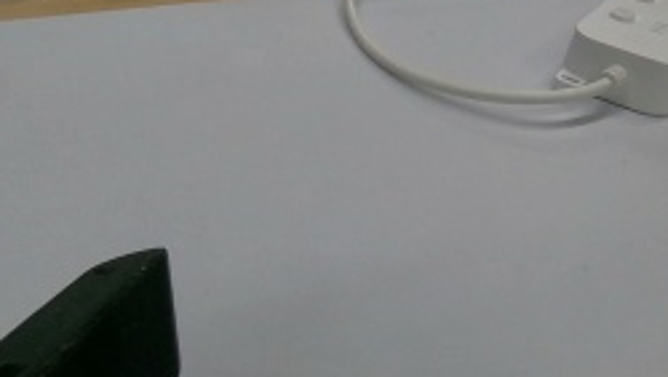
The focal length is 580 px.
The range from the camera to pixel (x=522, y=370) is 18 centimeters.
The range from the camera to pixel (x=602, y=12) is 34 centimeters.
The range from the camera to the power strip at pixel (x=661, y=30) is 33 centimeters.
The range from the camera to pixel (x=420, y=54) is 36 centimeters.
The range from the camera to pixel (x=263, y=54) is 35 centimeters.
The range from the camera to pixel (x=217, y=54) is 35 centimeters.
